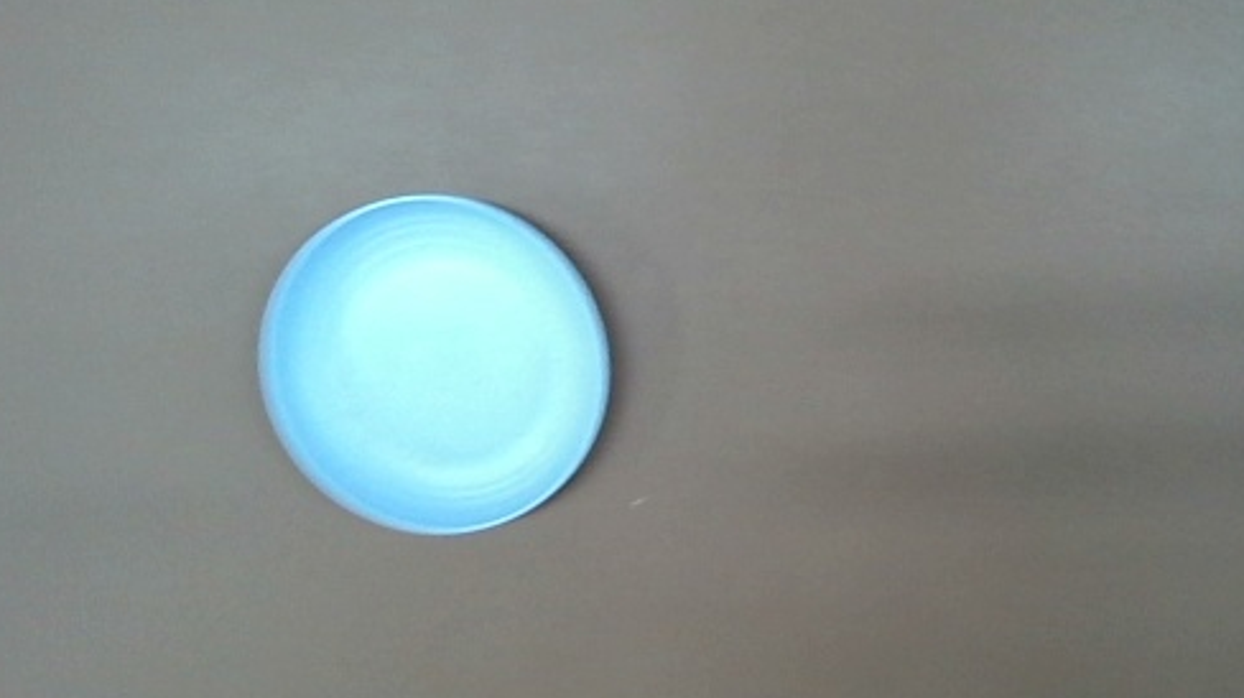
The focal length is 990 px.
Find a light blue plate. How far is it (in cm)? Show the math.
Position in the image: (429, 347)
Endpoints: (261, 365), (607, 365)
Apparent size = 607 − 261 = 346 px
Physical size ≈ 20.2 cm
Distance = focal length × physical size ÷ apparent size = 990 × 20.2 ÷ 346 = 57.8 cm
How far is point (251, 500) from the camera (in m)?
0.61
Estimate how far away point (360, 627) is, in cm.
63.0
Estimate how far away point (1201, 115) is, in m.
0.57
